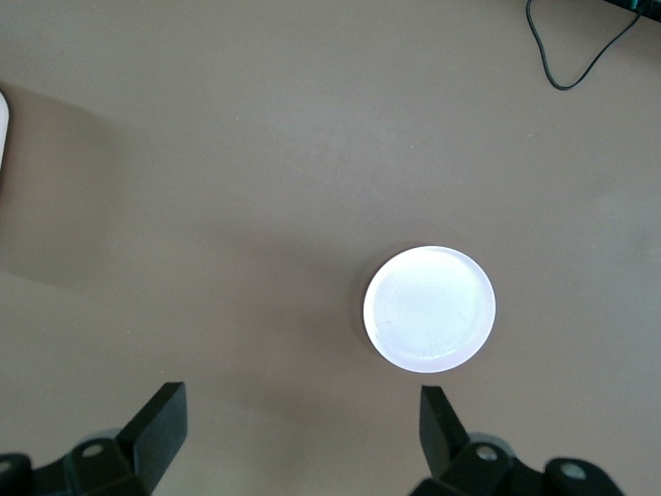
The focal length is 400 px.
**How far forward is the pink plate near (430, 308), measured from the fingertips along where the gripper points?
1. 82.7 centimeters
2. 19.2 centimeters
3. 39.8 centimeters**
3

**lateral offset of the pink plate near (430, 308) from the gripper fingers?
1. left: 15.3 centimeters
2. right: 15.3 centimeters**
2

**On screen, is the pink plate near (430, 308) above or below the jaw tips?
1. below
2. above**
2

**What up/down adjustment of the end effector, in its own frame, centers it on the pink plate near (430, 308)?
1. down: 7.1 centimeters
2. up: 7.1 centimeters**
1

